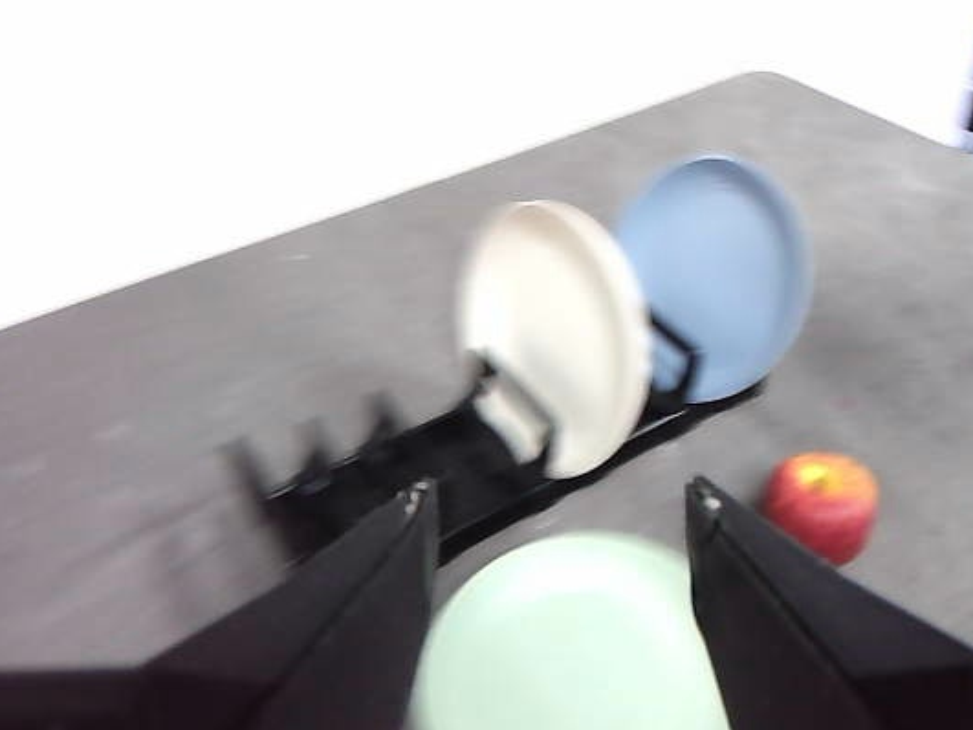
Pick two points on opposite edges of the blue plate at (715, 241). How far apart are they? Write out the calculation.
Actual size: about 18.3 cm
Edge pixels: (681, 165), (770, 369)
Size in pixels = sqrt((770 - 681)^2 + (369 - 165)^2) = 223 px
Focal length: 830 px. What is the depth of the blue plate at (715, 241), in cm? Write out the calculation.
Distance = focal length * actual size / size in pixels = 830 * 18.3 / 223 = 68.1 cm
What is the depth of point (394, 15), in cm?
84.0
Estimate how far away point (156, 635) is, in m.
0.533
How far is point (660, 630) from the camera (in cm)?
53.1
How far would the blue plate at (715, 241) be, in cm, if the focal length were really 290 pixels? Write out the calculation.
Distance = focal length * actual size / size in pixels = 290 * 18.3 / 223 = 23.8 cm
